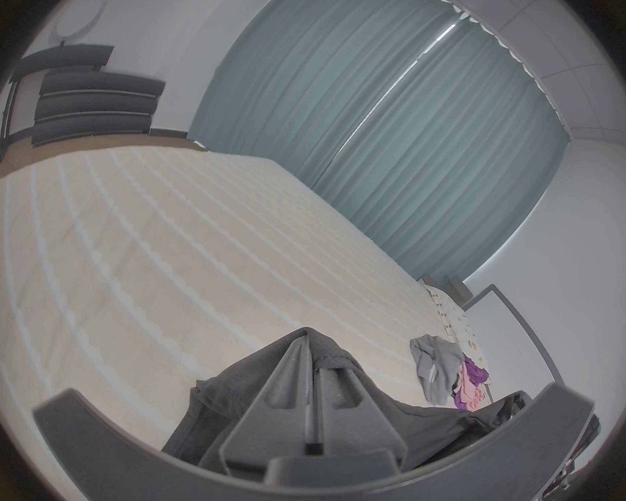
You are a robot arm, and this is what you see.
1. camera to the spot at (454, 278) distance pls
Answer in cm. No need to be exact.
143 cm
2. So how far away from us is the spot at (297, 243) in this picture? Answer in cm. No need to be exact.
51 cm
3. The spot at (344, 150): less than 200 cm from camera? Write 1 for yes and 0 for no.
1
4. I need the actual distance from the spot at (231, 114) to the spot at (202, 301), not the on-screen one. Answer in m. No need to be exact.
1.90 m
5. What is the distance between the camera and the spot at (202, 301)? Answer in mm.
223 mm
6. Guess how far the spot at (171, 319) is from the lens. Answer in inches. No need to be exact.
7 in
